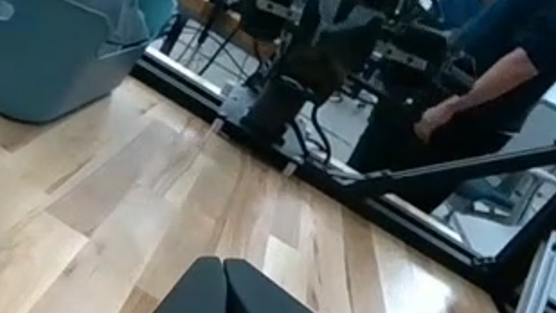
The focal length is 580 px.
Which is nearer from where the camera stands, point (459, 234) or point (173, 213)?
point (173, 213)

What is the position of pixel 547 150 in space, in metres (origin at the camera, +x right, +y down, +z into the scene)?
(0.317, -0.006, 0.760)

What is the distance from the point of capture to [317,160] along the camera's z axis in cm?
80.1

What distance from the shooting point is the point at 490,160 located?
77.0 centimetres

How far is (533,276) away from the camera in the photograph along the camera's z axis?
769 mm

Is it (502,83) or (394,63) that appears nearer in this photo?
(394,63)

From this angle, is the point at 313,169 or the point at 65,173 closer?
the point at 65,173

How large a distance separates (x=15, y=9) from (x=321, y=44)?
26.4cm

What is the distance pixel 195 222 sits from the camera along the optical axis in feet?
1.667

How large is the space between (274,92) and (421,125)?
1117 mm

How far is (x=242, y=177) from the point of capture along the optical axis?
66.4cm

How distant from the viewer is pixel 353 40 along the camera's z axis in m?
0.561

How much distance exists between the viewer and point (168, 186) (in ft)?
1.771

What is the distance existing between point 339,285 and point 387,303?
0.061 m

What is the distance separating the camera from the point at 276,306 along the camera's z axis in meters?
0.084

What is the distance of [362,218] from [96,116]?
14.77 inches

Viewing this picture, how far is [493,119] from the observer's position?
5.741ft

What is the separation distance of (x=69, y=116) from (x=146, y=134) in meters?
0.093

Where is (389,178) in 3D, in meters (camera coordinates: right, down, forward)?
(0.139, 0.030, 0.781)

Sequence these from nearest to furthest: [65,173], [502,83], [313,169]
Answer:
1. [65,173]
2. [313,169]
3. [502,83]

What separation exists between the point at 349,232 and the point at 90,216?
0.366m

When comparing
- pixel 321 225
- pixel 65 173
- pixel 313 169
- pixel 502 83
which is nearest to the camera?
pixel 65 173

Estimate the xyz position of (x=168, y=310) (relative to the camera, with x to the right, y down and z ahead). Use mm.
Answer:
(-15, 21, 79)
